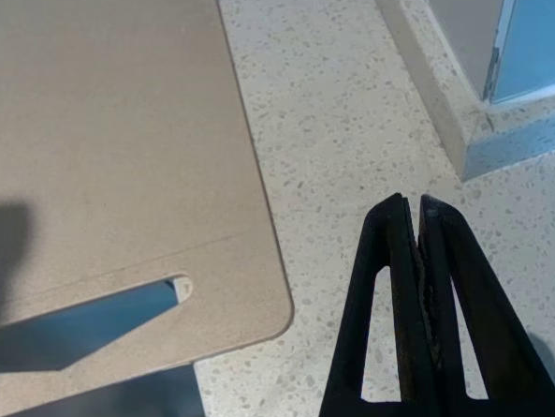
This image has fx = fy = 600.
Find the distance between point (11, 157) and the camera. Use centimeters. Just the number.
39.2

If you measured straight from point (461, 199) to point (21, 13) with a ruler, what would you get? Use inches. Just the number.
12.9

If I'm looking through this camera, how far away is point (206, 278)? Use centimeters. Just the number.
33.0

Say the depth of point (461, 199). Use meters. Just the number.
0.322

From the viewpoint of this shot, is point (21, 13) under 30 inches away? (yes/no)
yes

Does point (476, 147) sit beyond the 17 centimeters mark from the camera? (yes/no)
yes

